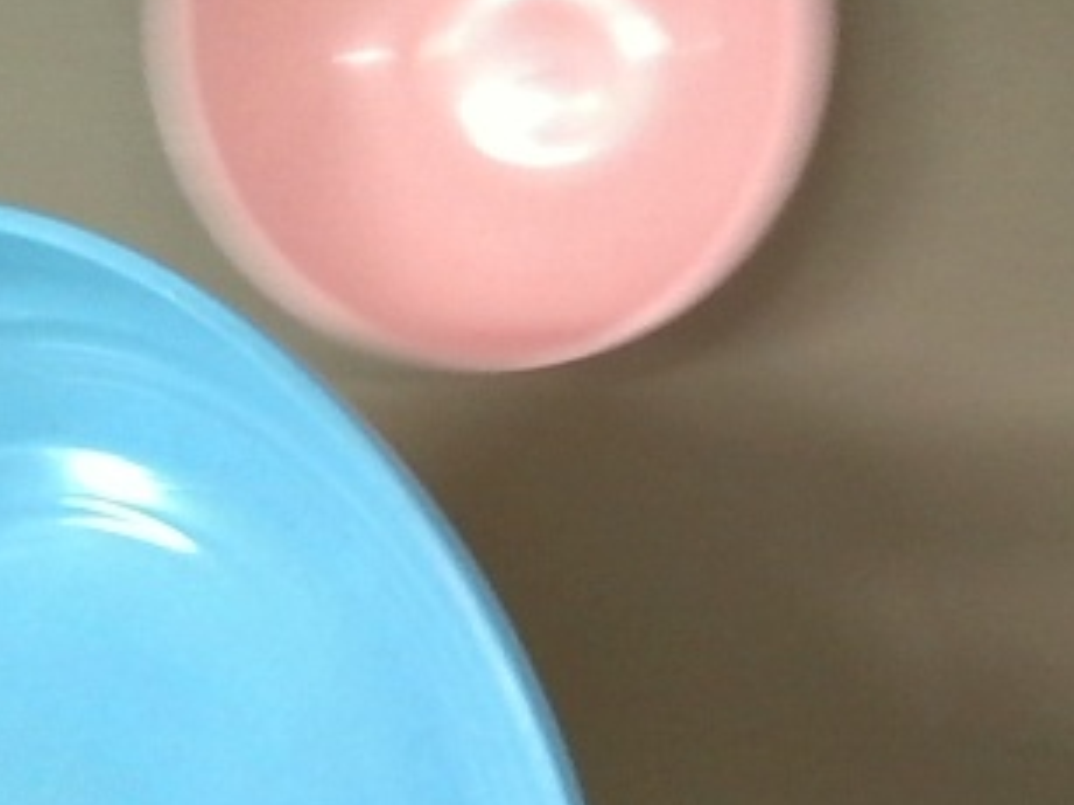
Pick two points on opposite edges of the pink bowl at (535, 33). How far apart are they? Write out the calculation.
Physical span ≈ 14.2 cm
Endpoints: (148, 33), (830, 33)
Span in the image = 830 - 148 = 682 px
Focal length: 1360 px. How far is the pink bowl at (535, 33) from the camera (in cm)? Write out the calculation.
Depth = focal length · physical span / span in the image = 1360 · 14.2 / 682 = 28.3 cm
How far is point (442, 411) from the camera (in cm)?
34.4
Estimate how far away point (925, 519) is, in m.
0.336
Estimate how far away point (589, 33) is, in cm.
31.3
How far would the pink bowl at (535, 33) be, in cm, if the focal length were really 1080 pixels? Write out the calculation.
Depth = focal length · physical span / span in the image = 1080 · 14.2 / 682 = 22.5 cm
